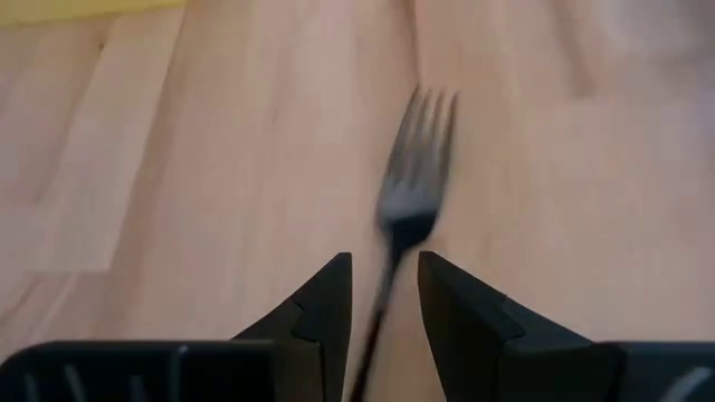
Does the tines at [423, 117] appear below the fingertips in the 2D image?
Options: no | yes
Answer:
no
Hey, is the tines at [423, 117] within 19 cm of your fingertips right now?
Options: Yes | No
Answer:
Yes
